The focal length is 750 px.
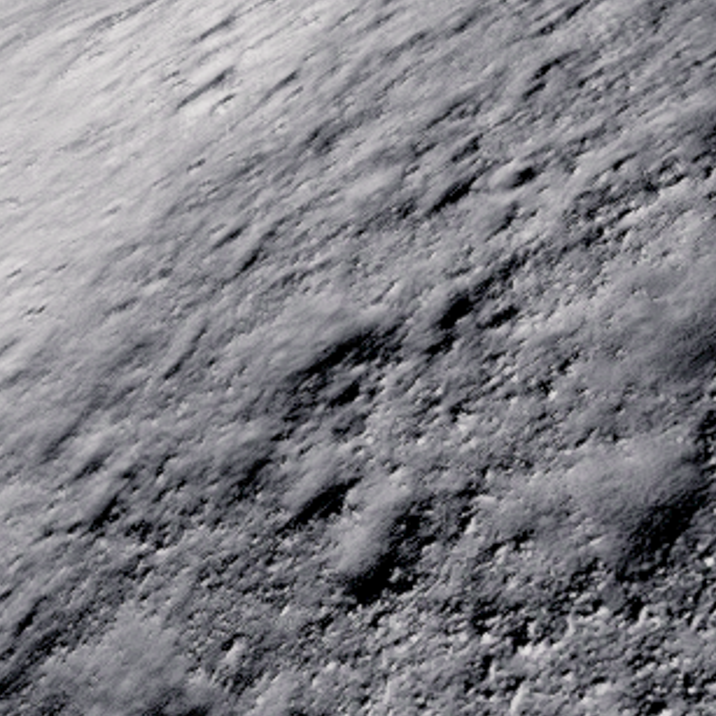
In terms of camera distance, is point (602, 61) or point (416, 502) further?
point (602, 61)

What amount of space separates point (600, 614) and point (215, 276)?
756 cm

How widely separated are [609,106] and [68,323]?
955cm

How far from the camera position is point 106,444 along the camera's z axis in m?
10.3

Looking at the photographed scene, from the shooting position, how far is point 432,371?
785 cm

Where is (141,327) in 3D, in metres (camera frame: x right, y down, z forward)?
(-3.51, -0.50, 11.74)

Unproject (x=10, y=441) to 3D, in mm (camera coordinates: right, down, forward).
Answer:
(-5548, 1322, 11610)

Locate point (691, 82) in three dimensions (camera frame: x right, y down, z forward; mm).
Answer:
(3572, -3035, 8342)

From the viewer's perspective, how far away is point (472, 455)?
6996 mm

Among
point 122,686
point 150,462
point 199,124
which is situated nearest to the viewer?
point 122,686

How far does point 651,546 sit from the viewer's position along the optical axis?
5718 millimetres

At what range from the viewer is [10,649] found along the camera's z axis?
864cm

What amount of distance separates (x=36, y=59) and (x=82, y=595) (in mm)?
22472

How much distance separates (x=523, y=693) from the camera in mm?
5589

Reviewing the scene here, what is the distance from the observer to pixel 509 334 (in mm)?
7604

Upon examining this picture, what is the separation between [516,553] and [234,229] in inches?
298

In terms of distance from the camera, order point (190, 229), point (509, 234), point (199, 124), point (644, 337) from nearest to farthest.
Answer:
point (644, 337)
point (509, 234)
point (190, 229)
point (199, 124)

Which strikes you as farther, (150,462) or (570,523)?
(150,462)

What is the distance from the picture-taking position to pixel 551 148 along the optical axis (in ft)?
29.4

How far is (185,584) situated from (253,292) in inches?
167

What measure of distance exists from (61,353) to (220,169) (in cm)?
454

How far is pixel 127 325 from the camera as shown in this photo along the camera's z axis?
1202 cm

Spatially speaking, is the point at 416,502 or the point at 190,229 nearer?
the point at 416,502
